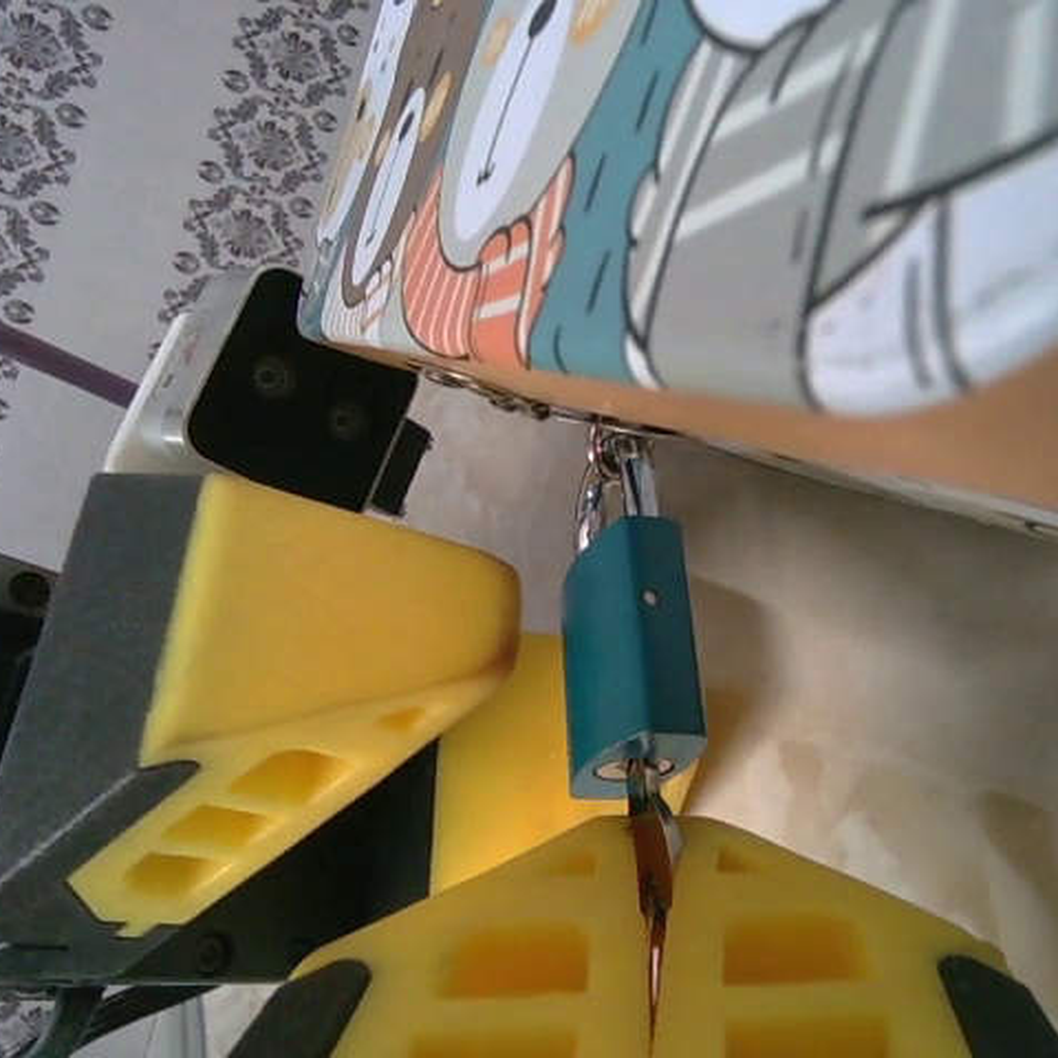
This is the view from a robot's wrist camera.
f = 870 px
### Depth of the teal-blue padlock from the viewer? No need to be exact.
roughly 9 cm

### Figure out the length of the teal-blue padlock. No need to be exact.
roughly 4 cm

